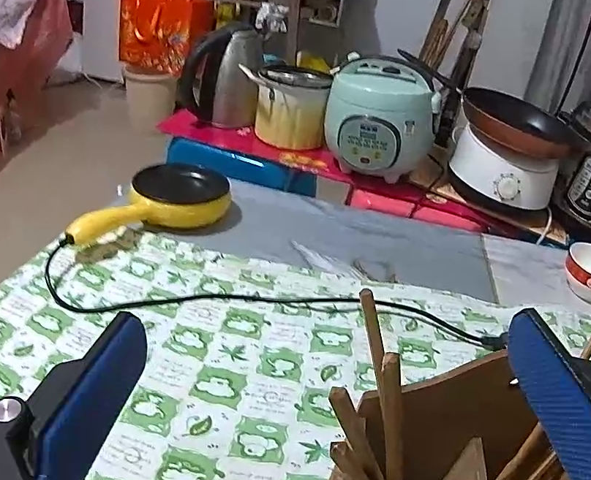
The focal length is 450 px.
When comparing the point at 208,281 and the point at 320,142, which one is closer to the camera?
the point at 208,281

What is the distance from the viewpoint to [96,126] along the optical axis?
6.218ft

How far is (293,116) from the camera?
0.874 m

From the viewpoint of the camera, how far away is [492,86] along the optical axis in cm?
197.5

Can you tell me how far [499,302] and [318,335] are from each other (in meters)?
0.281

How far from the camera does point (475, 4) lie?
6.087 feet

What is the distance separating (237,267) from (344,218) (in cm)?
24.0

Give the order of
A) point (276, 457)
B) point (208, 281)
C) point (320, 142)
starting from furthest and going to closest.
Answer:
point (320, 142), point (208, 281), point (276, 457)

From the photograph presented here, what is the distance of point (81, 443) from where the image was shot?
77mm

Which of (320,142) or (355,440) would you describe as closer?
(355,440)

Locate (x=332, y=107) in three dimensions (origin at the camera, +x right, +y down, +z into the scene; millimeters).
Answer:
(68, -250, 819)

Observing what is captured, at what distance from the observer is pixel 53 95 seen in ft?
7.079

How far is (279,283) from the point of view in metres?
0.546

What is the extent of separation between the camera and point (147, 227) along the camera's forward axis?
0.605m

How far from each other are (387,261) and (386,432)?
442 mm

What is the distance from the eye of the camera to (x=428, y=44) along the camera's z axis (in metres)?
2.070

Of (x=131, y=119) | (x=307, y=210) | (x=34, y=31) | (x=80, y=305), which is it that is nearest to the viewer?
(x=80, y=305)

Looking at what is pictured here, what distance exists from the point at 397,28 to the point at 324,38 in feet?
1.431

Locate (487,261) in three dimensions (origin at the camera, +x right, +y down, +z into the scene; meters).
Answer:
(0.306, 0.039, 0.676)

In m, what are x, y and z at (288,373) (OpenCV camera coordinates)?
(-0.008, 0.128, 0.416)

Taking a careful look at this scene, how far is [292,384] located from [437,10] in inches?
85.51

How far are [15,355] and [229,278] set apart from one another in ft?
0.873

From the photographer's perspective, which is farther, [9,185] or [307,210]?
[9,185]
